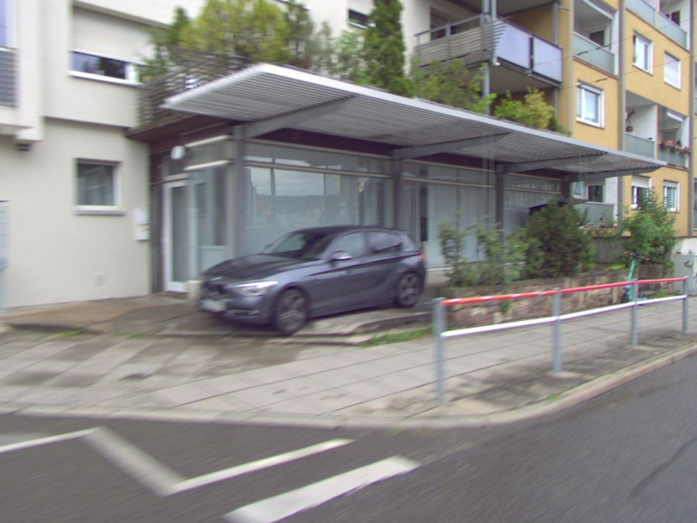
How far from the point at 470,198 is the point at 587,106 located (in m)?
9.14

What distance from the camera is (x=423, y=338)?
8553 millimetres

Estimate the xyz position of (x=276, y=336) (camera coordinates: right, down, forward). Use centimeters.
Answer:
(-103, 102, 815)

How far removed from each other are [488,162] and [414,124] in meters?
6.12

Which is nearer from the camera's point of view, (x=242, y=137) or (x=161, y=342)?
(x=161, y=342)

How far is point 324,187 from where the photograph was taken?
12.0 m

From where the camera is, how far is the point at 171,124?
34.0 ft

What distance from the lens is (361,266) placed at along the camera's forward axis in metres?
9.01

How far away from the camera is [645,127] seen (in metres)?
27.0

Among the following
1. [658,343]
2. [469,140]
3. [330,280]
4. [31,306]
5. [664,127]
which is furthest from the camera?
[664,127]

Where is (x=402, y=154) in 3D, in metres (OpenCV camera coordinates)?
(1.17, -2.29, 12.98)

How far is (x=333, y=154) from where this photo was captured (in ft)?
39.8

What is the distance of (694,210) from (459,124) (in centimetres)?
2414

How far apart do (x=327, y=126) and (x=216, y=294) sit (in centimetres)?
401

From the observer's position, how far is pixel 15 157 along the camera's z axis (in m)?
10.0

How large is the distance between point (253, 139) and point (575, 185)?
1312 cm

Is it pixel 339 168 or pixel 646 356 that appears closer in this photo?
pixel 646 356

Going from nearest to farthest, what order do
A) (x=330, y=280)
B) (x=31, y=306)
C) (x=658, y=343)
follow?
1. (x=330, y=280)
2. (x=658, y=343)
3. (x=31, y=306)

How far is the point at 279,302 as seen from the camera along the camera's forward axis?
7889mm

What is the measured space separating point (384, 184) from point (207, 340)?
22.1 ft

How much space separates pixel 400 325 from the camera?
894 centimetres

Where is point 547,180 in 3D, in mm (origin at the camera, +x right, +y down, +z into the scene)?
(6257, -2495, 19041)

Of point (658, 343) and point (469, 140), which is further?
point (469, 140)
